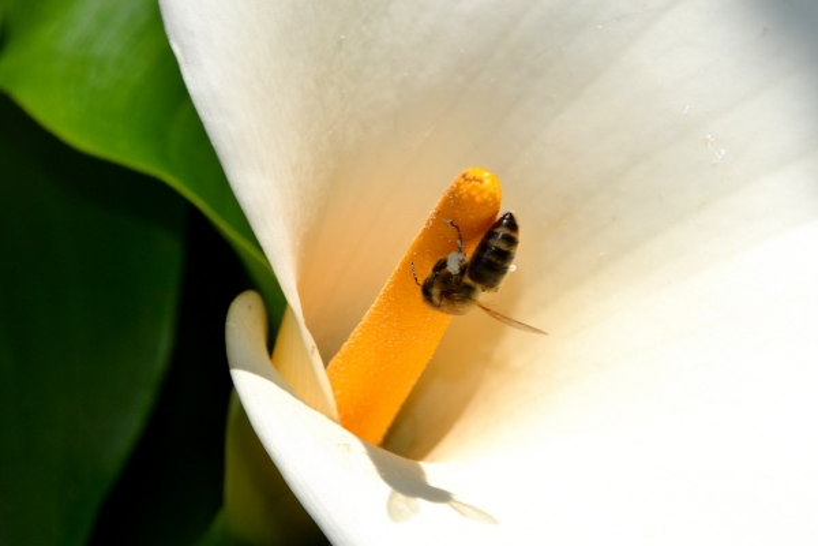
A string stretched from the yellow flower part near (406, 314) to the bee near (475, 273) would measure 14 mm.
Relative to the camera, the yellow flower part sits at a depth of 171 mm.
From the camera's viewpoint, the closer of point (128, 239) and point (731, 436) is point (731, 436).
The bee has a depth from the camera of 161 mm.
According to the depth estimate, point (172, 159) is 177 mm from the camera.
